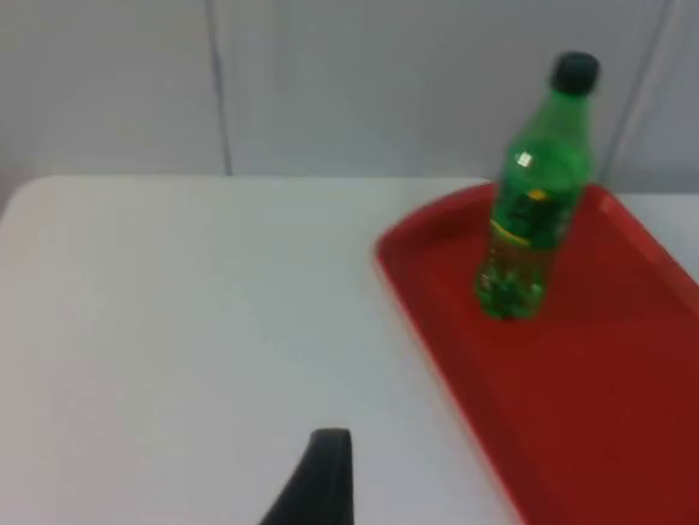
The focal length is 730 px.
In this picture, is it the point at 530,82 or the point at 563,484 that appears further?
the point at 530,82

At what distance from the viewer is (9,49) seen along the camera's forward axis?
2.150 feet

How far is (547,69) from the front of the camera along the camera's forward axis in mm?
683

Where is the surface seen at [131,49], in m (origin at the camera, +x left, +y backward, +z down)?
(0.192, -0.659, -0.187)

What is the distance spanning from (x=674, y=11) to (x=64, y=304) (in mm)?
584

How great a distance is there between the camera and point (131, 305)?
0.642m

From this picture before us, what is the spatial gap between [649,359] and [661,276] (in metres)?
0.101

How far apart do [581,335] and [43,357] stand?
44.7 centimetres

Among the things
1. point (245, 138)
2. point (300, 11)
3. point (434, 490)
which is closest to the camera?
point (434, 490)

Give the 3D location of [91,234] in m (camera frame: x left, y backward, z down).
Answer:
(0.244, -0.702, -0.026)

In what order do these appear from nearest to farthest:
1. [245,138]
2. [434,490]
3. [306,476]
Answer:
[306,476] → [434,490] → [245,138]

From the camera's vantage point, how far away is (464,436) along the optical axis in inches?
22.05

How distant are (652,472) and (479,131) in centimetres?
35.5

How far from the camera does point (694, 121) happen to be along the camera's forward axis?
732 mm

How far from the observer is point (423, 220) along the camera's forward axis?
0.691m

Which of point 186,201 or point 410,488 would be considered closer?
point 410,488

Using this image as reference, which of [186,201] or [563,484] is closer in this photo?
[563,484]

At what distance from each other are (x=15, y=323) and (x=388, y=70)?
394mm

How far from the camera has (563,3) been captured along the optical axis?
63.5cm

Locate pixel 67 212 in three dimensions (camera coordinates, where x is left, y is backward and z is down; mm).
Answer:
(274, -724, -49)

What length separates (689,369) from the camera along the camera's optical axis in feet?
1.990

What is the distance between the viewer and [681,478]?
0.538 meters

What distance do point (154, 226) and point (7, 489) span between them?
27.7cm
